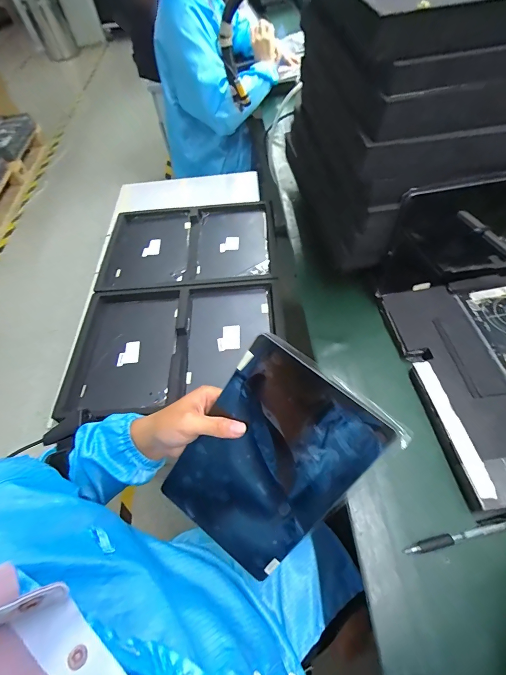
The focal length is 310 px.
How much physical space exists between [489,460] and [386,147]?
1.239 feet

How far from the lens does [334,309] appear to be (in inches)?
20.98

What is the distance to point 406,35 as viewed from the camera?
28.3cm

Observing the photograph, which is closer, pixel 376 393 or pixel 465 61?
pixel 465 61

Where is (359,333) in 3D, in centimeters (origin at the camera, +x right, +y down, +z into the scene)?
(16.8, -0.6, 50.0)

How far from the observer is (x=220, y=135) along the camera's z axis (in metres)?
1.032

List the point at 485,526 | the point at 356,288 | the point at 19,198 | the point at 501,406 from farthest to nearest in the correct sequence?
the point at 19,198
the point at 356,288
the point at 501,406
the point at 485,526

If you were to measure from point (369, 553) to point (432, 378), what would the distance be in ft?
0.752

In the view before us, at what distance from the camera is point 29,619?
182 millimetres

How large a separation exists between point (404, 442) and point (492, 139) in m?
0.345

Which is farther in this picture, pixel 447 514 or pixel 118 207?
pixel 118 207

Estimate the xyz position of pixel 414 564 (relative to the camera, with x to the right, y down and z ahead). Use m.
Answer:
(0.177, 0.248, 0.344)

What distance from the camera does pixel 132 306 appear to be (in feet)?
2.220

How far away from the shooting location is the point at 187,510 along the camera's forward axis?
391 millimetres

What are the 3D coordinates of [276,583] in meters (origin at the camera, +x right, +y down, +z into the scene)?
(0.034, 0.359, 0.459)

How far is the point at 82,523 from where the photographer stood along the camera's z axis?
0.279m

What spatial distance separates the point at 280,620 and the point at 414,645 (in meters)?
0.198

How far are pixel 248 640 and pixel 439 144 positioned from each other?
60.1cm

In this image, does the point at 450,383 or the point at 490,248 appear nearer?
the point at 450,383

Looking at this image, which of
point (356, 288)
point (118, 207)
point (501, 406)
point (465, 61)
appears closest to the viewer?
point (465, 61)

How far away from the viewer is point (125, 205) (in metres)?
0.928

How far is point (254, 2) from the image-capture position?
52.62 inches

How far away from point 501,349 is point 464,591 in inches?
11.60
